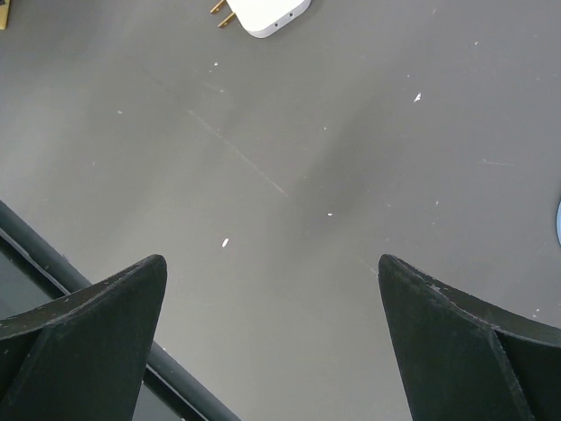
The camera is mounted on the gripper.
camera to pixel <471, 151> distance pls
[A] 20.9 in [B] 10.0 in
[B] 10.0 in
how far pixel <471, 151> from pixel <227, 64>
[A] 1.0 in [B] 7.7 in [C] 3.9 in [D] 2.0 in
[B] 7.7 in
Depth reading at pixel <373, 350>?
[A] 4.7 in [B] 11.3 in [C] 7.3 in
[B] 11.3 in
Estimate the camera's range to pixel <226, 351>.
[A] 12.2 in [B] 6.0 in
[A] 12.2 in
